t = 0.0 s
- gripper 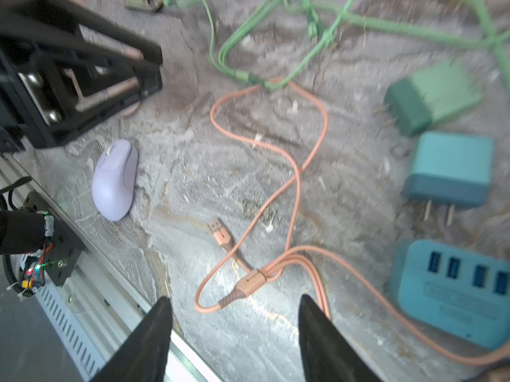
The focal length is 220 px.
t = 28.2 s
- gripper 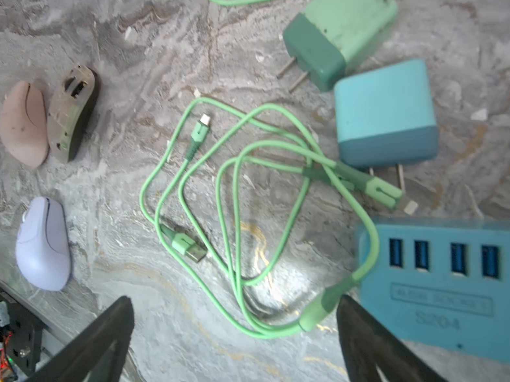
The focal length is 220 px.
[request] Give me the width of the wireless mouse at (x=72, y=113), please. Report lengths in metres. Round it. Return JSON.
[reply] {"answer_m": 0.05}
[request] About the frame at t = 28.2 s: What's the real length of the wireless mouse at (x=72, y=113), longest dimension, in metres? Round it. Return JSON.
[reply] {"answer_m": 0.11}
